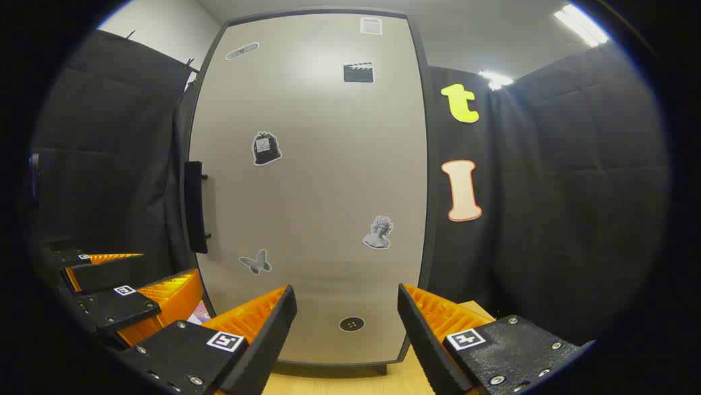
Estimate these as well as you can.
the handle at (194, 207) camera distance = 240 mm
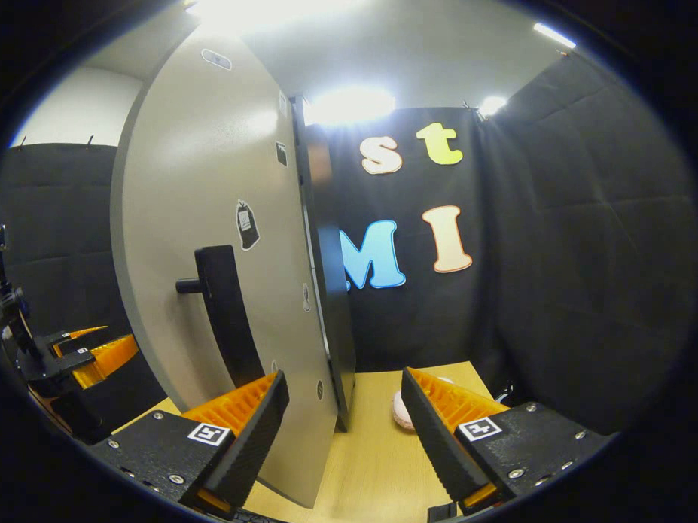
point (495, 228) camera distance = 851 mm
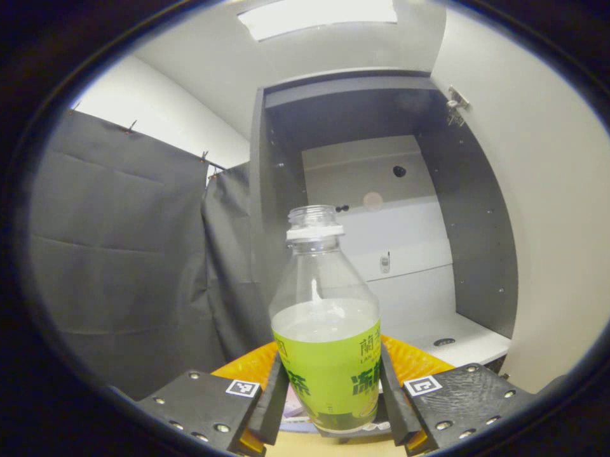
point (370, 214) camera distance = 376 mm
